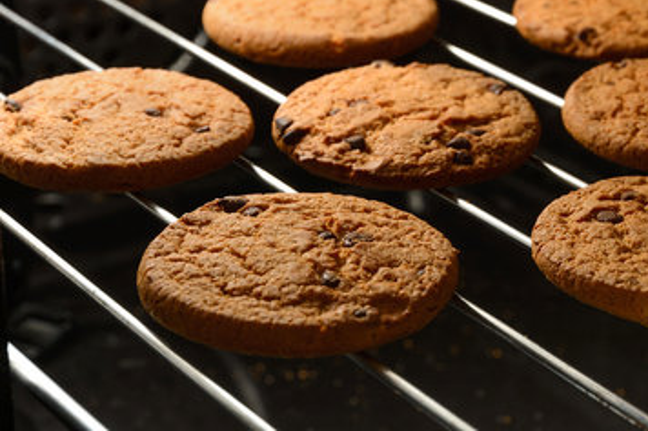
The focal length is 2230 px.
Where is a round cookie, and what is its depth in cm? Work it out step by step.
Position in the image: (297, 273)
Opposite edges: (137, 280), (457, 270)
Size in the image = √((457 − 137)² + (280 − 270)²) = 320 px
True size ≈ 7.0 cm
Depth = focal length × true size ÷ size in the image = 2230 × 7.0 ÷ 320 = 48.8 cm
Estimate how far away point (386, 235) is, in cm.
50.7
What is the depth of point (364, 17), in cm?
62.8
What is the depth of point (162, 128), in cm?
55.0
